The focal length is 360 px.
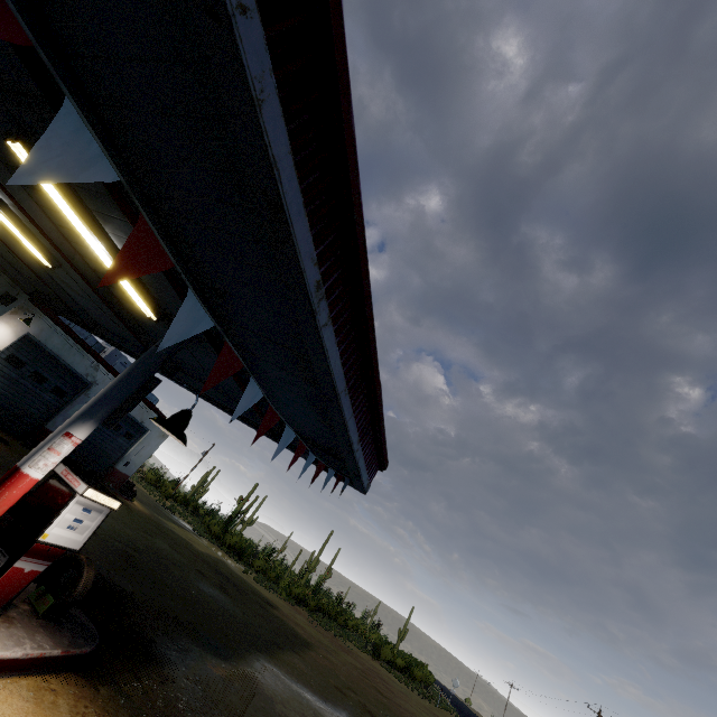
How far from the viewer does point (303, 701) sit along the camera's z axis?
348 inches

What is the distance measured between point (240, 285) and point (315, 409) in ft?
8.26

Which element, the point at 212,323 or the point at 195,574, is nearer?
the point at 212,323

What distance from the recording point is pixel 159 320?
6422 mm

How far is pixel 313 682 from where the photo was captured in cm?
1114

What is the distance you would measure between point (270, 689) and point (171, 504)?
130 feet

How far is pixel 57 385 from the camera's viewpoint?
15133mm

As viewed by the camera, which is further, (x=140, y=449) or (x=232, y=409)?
(x=140, y=449)

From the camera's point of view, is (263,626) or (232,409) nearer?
(232,409)

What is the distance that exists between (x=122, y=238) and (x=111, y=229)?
0.61ft

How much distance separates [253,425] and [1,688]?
4.98 meters

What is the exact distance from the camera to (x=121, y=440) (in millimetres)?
18703

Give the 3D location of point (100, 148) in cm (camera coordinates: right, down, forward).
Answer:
(-116, -95, 162)

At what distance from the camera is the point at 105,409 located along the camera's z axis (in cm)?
427

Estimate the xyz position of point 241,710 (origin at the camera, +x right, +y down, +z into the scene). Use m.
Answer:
(-2.06, 6.19, 6.30)

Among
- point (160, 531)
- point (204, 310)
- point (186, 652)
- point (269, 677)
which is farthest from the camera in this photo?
point (160, 531)

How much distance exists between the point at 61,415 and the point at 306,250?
18.2 meters

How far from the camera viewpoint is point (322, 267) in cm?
301

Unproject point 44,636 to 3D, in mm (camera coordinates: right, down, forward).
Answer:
(-3749, 3322, 4277)

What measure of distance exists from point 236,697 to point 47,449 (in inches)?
239

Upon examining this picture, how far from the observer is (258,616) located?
49.1ft

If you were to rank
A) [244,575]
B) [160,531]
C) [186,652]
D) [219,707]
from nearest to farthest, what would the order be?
[219,707], [186,652], [160,531], [244,575]

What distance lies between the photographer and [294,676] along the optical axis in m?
10.3
